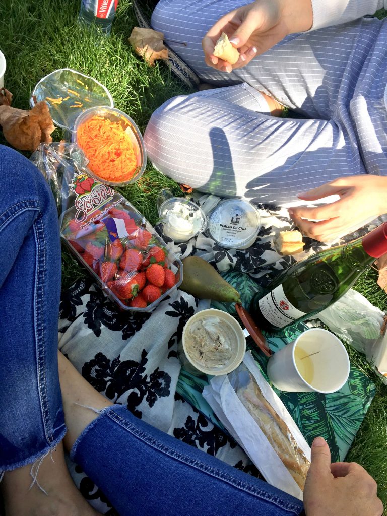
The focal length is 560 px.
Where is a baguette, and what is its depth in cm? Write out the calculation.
Position in the image: (275, 431)
Edges: (247, 387), (303, 490)
Size in the image = √((303 - 247)² + (490 - 387)²) = 117 px
True size ≈ 15.1 cm
Distance from the camera = focal length × true size / size in the image = 560 × 15.1 / 117 = 72.3 cm
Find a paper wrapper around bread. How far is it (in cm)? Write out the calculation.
Position in the image: (260, 426)
Edges: (228, 375), (302, 499)
Size in the image = √((302 - 228)² + (499 - 375)²) = 144 px
True size ≈ 18.6 cm
Distance from the camera = focal length × true size / size in the image = 560 × 18.6 / 144 = 72.3 cm
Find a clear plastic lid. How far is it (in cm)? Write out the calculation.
Position in the image: (69, 94)
Edges: (31, 94), (112, 97)
Size in the image = √((112 - 31)² + (97 - 94)²) = 81 px
True size ≈ 13.0 cm
Distance from the camera = focal length × true size / size in the image = 560 × 13.0 / 81 = 89.9 cm
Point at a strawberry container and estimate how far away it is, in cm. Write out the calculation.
Position in the image: (109, 233)
Edges: (42, 145), (159, 300)
Size in the image = √((159 - 42)² + (300 - 145)²) = 194 px
True size ≈ 27.2 cm
Distance from the camera = focal length × true size / size in the image = 560 × 27.2 / 194 = 78.5 cm
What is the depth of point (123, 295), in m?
0.762
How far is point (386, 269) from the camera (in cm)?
92.8
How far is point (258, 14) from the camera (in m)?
0.768
